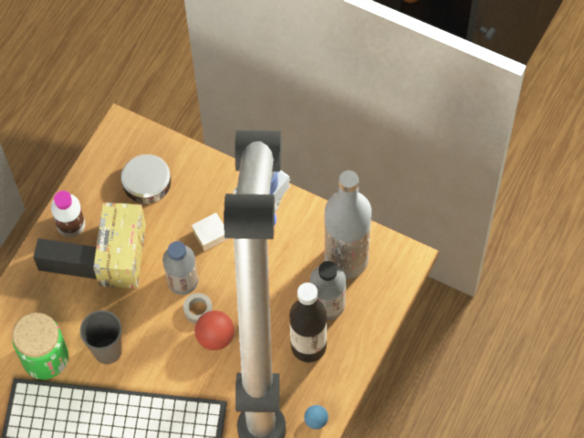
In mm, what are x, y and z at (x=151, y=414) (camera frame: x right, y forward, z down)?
(-229, 2656, 321)

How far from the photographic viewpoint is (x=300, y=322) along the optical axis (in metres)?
2.57

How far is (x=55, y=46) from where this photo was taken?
153.46 inches

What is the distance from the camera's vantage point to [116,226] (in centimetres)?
273.8

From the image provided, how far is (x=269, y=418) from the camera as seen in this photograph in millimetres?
2551

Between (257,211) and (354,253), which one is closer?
(257,211)

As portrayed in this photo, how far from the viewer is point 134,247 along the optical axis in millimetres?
2720

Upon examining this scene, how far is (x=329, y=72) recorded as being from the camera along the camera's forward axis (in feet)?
9.99

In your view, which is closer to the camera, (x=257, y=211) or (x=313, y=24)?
(x=257, y=211)

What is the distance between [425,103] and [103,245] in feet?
2.18

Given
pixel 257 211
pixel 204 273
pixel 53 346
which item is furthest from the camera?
pixel 204 273

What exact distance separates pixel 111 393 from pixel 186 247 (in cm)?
27.0

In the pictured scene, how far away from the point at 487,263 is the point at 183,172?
1.00m

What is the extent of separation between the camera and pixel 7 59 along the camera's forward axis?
388.4 cm

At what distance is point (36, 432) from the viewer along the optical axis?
2646 mm

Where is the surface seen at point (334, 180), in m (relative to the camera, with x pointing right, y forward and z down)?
(0.090, 3.434, -0.082)

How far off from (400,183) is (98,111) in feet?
2.86

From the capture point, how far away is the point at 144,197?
9.234ft

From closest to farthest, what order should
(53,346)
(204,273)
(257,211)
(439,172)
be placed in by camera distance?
(257,211), (53,346), (204,273), (439,172)

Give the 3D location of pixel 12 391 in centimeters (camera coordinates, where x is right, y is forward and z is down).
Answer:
(-46.2, 268.1, 28.6)

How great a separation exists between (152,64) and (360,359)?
138.2cm

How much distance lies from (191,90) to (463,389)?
0.96 m

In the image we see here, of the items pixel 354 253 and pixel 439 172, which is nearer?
pixel 354 253
